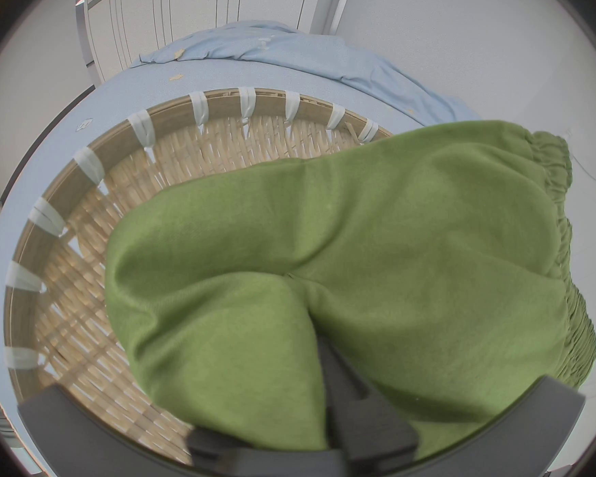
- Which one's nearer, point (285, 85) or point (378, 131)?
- point (378, 131)
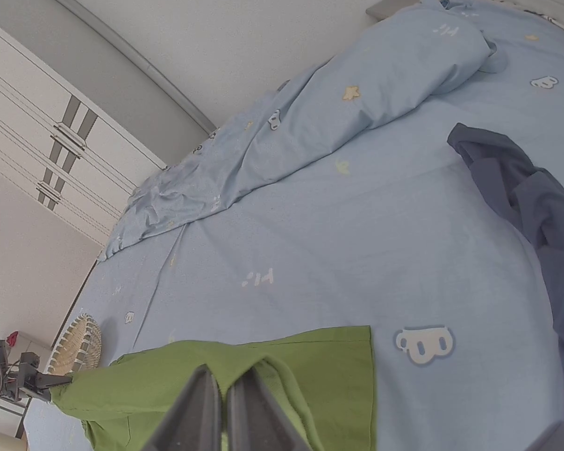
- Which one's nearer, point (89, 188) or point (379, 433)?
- point (379, 433)
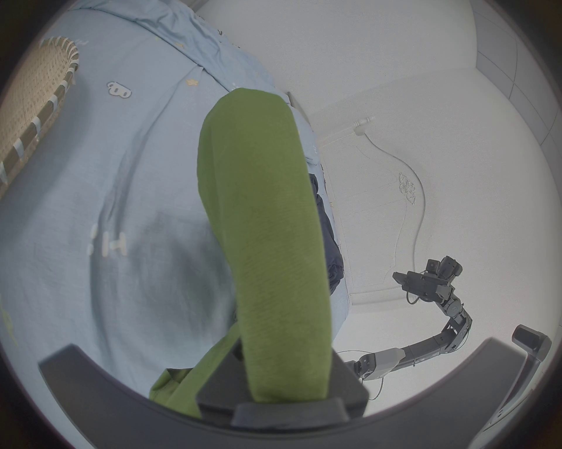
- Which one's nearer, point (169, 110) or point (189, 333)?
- point (189, 333)
